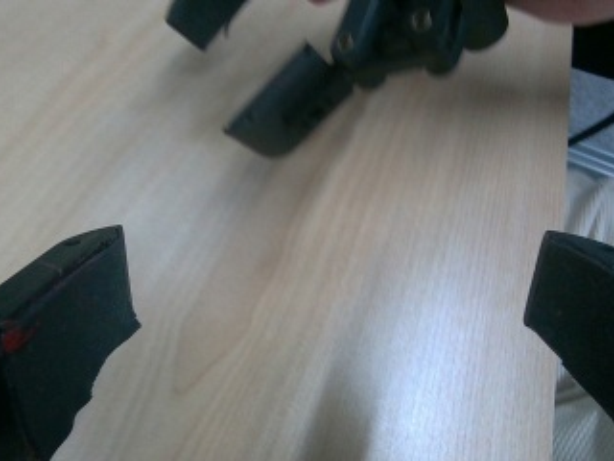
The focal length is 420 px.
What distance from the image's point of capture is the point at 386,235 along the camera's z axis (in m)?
0.18

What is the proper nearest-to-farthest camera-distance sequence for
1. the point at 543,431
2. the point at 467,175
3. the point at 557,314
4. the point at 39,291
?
1. the point at 39,291
2. the point at 557,314
3. the point at 543,431
4. the point at 467,175

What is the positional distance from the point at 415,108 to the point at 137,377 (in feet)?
0.61

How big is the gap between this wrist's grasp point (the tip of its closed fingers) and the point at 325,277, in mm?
56

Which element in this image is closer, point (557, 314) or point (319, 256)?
point (557, 314)

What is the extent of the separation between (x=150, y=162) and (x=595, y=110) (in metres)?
1.25

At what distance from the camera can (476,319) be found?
0.546 ft

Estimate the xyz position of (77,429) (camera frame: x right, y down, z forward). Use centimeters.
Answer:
(-7.3, 6.3, 12.8)

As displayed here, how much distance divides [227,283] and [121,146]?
8.6 centimetres

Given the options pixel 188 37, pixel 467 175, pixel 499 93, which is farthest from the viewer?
pixel 499 93

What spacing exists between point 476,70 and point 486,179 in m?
0.09

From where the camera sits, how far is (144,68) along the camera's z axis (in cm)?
21.7

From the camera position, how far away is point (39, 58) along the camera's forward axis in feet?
0.69

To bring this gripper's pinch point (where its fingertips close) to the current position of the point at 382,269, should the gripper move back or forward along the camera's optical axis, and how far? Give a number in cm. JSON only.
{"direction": "forward", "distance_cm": 6.0}

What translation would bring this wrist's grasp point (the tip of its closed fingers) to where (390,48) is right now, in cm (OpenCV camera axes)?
(1.9, -5.9, 0.9)

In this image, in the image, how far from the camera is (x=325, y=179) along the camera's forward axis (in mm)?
194

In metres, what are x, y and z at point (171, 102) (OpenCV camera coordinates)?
(-0.069, -0.065, 0.207)

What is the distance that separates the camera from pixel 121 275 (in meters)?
0.09

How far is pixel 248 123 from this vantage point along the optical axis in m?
0.14

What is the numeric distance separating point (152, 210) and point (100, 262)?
10.0 cm

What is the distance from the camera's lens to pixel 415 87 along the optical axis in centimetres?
23.7

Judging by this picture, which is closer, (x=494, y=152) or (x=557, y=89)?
(x=494, y=152)

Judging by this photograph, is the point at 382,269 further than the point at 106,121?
No

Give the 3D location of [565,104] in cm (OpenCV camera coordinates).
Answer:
(15.0, -7.3, 24.6)

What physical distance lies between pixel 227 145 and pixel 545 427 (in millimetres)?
171

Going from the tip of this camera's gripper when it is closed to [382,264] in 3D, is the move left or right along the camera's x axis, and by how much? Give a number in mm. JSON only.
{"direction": "right", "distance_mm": 26}

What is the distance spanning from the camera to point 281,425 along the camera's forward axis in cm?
13.7
